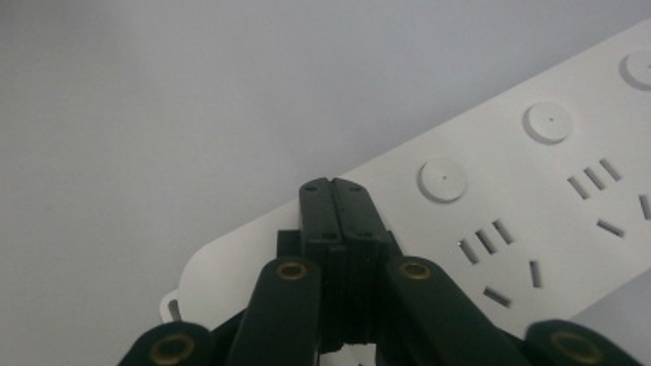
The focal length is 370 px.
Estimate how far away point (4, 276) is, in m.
0.136
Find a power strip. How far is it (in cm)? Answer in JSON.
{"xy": [511, 195], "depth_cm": 11.1}
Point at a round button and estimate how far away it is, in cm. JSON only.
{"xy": [441, 178], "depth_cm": 11.2}
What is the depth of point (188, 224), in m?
0.142
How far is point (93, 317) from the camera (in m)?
0.132
